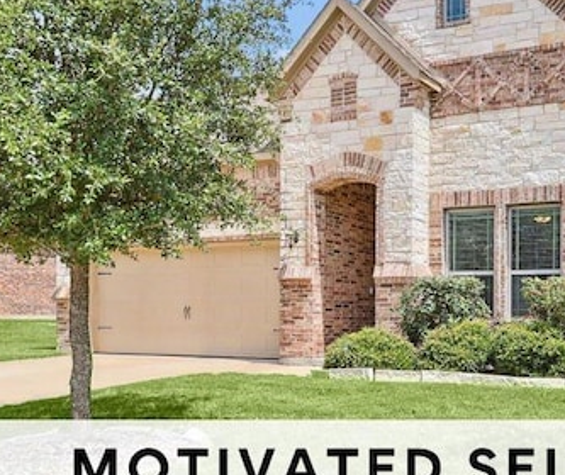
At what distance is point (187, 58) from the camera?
7.86 m

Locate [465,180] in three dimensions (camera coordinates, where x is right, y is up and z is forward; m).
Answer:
(3.34, 1.03, 16.11)

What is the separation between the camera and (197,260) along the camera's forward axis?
19.4m

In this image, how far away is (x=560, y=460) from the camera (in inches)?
306

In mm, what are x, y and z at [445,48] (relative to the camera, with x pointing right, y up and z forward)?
(3090, 3599, 16681)

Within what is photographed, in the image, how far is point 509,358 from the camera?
43.0 ft

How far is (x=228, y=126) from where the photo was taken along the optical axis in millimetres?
8593

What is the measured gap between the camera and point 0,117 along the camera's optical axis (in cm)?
649

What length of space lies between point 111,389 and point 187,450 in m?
5.02

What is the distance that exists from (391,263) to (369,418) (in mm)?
6697

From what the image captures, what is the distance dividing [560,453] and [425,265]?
8.41 m

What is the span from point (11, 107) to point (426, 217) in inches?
427

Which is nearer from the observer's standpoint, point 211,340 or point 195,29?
point 195,29

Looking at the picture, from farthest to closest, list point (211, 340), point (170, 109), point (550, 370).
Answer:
point (211, 340)
point (550, 370)
point (170, 109)

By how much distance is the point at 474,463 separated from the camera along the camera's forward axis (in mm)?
7741

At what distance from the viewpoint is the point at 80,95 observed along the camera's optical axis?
7.08 m

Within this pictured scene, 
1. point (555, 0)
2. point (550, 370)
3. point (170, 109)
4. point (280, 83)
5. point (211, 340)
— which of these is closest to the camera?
point (170, 109)

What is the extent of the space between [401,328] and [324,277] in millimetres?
2170

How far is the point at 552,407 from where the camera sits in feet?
33.3

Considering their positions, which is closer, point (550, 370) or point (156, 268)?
point (550, 370)

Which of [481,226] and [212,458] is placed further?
[481,226]

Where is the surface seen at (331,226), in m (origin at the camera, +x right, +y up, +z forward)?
(0.96, 0.22, 17.36)

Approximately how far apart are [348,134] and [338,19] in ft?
7.26
